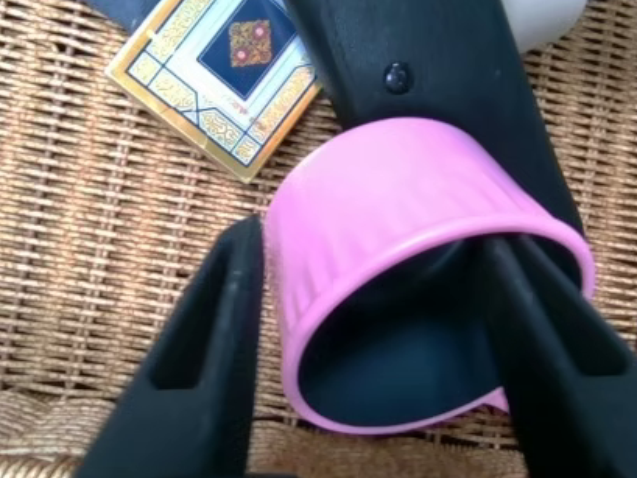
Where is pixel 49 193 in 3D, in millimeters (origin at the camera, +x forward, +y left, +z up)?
(197, 105, 18)

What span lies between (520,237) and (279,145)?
129mm

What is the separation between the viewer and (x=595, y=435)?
2.63 inches

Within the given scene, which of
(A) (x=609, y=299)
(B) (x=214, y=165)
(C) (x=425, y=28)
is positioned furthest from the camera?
(A) (x=609, y=299)

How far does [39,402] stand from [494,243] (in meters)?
0.174

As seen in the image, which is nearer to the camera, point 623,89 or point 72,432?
point 72,432

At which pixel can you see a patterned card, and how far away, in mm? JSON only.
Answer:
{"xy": [217, 61], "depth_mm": 181}

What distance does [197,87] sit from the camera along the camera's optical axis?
7.14 inches

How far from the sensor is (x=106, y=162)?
20.1 cm

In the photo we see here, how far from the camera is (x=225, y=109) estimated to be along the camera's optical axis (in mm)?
185

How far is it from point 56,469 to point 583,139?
24.5 centimetres

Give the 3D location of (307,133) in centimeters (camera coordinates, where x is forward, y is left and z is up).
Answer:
(21.3, 0.4, 4.5)

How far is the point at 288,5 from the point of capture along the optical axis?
17.7 cm

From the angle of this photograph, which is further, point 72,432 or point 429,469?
point 429,469

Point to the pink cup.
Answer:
(411, 201)

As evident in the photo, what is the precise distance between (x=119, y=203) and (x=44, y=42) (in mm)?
70

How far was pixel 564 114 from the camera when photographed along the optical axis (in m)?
0.233

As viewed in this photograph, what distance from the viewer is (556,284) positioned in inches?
3.53

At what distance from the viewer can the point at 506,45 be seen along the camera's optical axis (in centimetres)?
16.3
